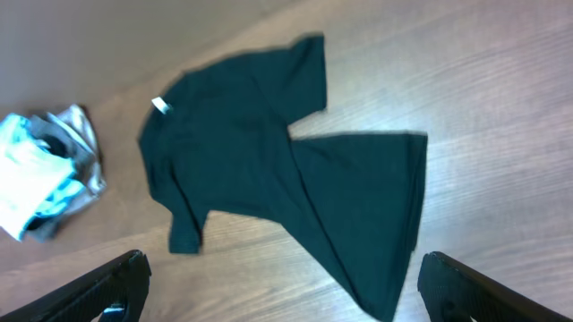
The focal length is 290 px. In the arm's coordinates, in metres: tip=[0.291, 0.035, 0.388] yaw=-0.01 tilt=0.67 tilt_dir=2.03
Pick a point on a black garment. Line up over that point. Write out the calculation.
Black garment: at (335, 186)
Going straight down, the gripper lands at: (369, 220)
Gap right in the picture ≈ -0.055 m
Gap up in the picture ≈ 0.055 m
Picture right, in the arm's axes = (cos(yaw), sin(yaw)) = (cos(-0.01), sin(-0.01)) = (1.000, -0.010)
Picture up, in the arm's axes = (-sin(yaw), cos(yaw)) = (0.010, 1.000)
Move = gap right × picture right + gap up × picture up = -0.055 × (1.000, -0.010) + 0.055 × (0.010, 1.000) = (-0.054, 0.056) m
Target = tip + move = (0.291, 0.035) + (-0.054, 0.056) = (0.237, 0.091) m
Distance to move = √((-0.054)² + 0.056²) = 0.078 m
Lined up already (within 0.02 m)? 0.078 ≥ 0.02, so no
